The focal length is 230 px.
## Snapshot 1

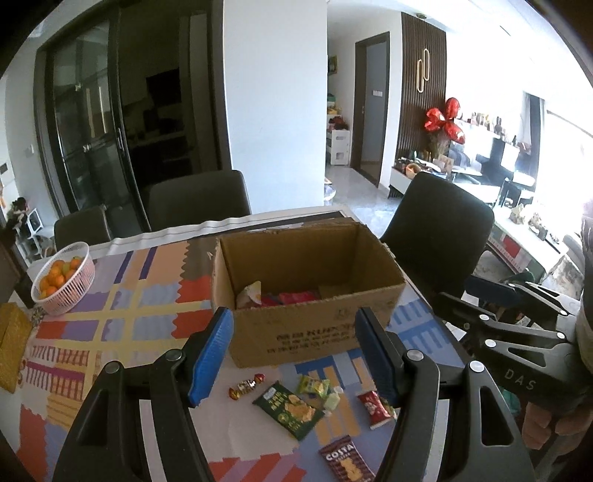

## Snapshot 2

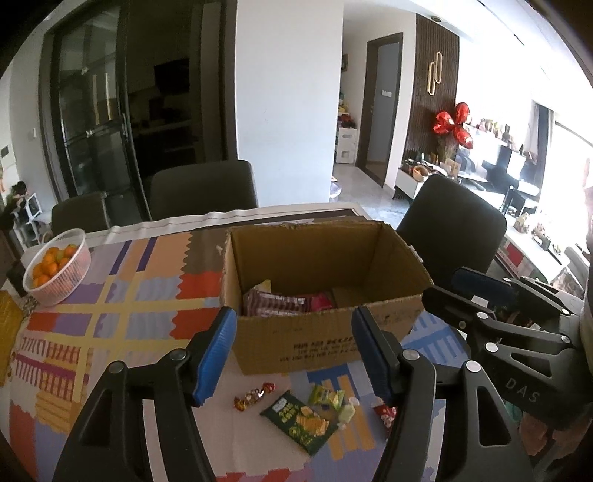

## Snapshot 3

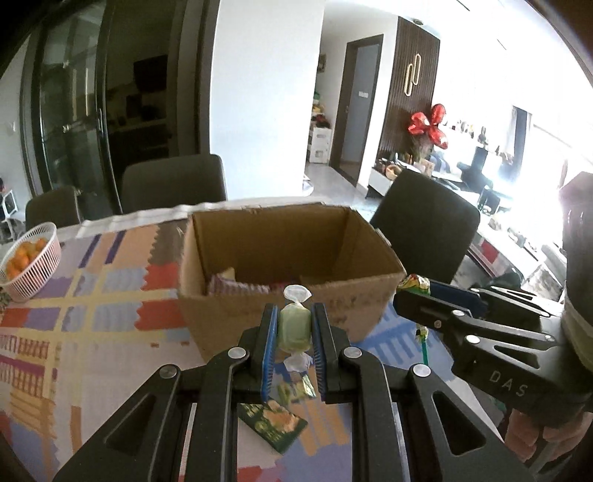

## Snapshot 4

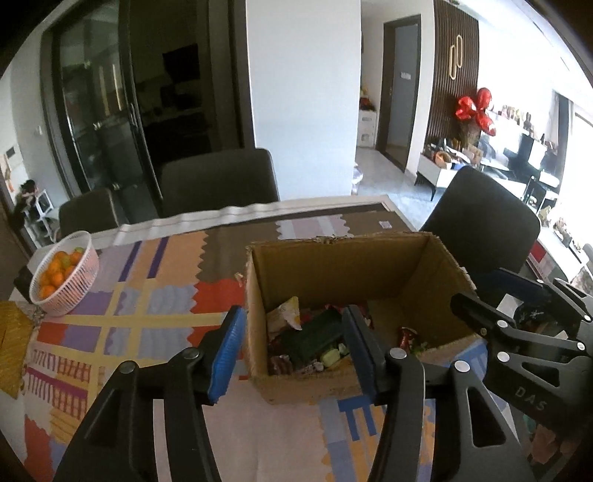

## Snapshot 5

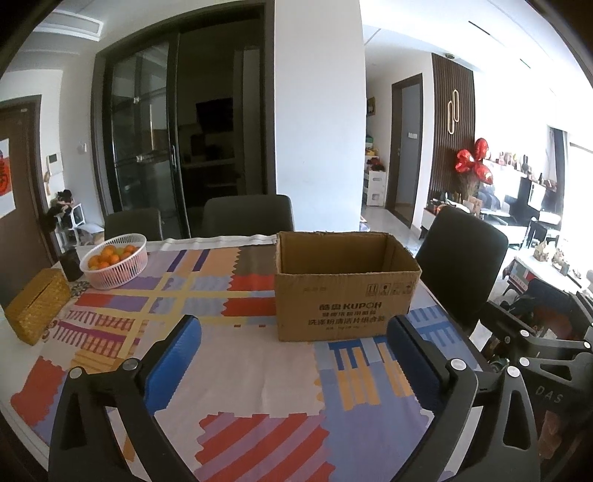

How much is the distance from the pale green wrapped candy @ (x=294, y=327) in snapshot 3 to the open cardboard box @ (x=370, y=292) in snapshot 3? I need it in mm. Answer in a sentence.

The estimated distance from the open cardboard box @ (x=370, y=292) in snapshot 3 to the pale green wrapped candy @ (x=294, y=327) in snapshot 3 is 136 millimetres.

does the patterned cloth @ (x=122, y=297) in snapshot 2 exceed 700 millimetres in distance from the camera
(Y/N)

N.

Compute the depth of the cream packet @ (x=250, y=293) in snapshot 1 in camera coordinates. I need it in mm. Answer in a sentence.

The depth at the cream packet @ (x=250, y=293) in snapshot 1 is 369 millimetres.

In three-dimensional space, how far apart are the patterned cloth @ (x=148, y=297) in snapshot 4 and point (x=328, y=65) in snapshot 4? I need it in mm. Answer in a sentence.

As the crow flies, the patterned cloth @ (x=148, y=297) in snapshot 4 to point (x=328, y=65) in snapshot 4 is 1275 millimetres.

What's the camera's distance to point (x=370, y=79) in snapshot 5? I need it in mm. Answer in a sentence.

From where the picture was taken, point (x=370, y=79) in snapshot 5 is about 3064 millimetres away.

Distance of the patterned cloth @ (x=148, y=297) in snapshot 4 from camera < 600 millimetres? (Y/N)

Y.

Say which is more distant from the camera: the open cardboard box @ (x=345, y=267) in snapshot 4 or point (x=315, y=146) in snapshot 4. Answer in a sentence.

Checking the open cardboard box @ (x=345, y=267) in snapshot 4 against point (x=315, y=146) in snapshot 4, the farther from the camera turns out to be point (x=315, y=146) in snapshot 4.

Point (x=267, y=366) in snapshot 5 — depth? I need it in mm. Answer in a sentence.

Measured from the camera, point (x=267, y=366) in snapshot 5 is 341 millimetres away.

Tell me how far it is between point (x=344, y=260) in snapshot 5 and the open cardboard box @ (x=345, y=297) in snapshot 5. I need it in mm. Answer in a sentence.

The actual distance between point (x=344, y=260) in snapshot 5 and the open cardboard box @ (x=345, y=297) in snapshot 5 is close to 148 millimetres.

